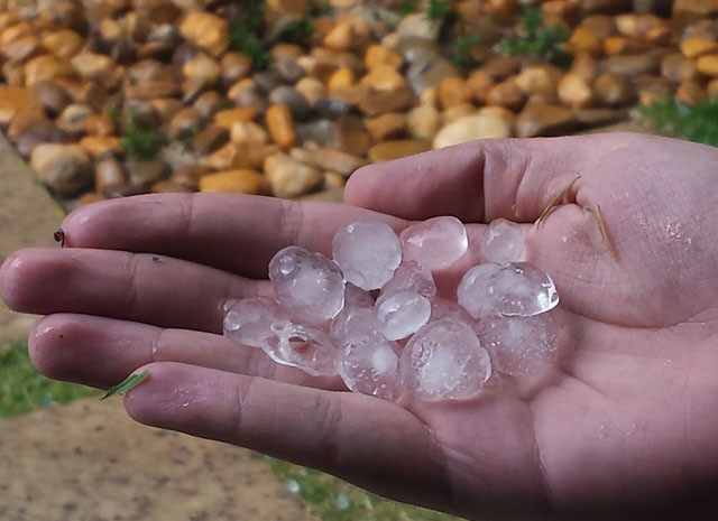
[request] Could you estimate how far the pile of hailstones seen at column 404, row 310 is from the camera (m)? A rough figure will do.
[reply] ~0.33 m.
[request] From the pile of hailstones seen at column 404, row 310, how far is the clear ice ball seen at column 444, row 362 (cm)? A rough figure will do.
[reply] ~2 cm.
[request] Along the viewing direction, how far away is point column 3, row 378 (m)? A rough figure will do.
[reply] ~0.41 m.
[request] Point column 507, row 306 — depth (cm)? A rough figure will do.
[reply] ~33 cm.
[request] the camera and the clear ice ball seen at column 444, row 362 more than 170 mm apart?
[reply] Yes.
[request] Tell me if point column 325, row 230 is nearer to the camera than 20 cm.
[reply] No.
